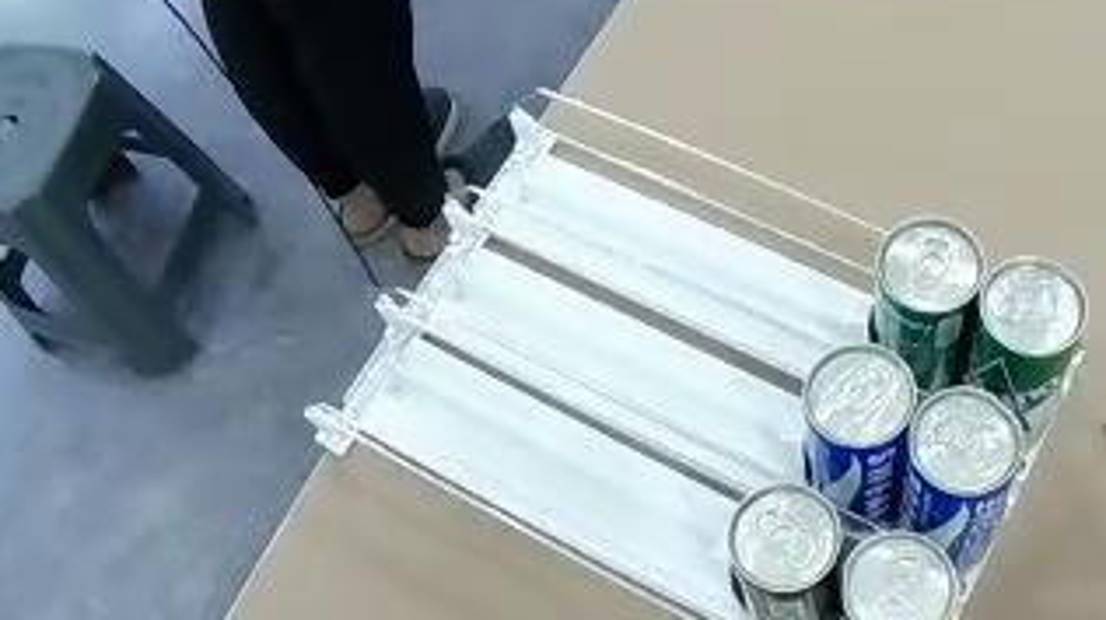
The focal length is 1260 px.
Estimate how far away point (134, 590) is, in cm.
166.3
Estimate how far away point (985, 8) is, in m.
0.820
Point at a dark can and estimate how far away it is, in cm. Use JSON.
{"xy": [971, 439], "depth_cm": 55.7}
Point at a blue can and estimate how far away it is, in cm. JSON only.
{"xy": [859, 394], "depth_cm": 56.7}
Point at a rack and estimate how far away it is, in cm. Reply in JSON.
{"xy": [596, 362], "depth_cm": 73.4}
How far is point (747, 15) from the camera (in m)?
0.830
